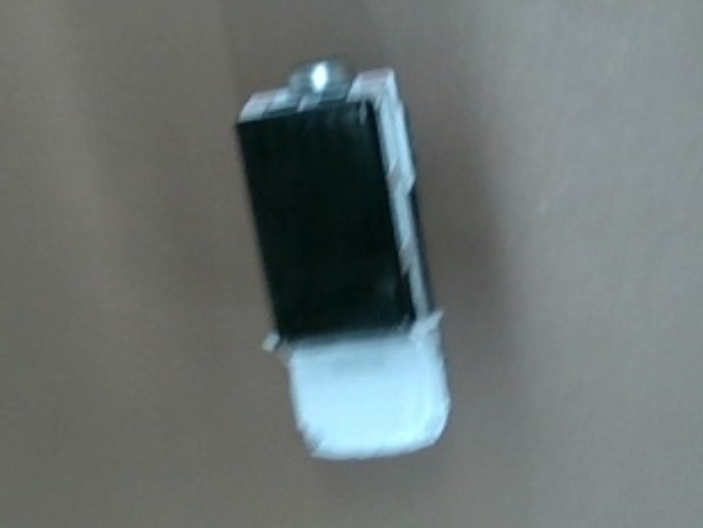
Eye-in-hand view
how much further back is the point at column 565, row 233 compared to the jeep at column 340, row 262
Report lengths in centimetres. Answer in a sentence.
Relative to the jeep at column 340, row 262, the point at column 565, row 233 is further back by 5.7 centimetres.
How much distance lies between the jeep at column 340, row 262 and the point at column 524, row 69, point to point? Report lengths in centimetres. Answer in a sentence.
The straight-line distance between the jeep at column 340, row 262 and the point at column 524, row 69 is 9.9 centimetres.
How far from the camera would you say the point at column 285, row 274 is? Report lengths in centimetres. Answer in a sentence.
The point at column 285, row 274 sits 24.8 centimetres from the camera.
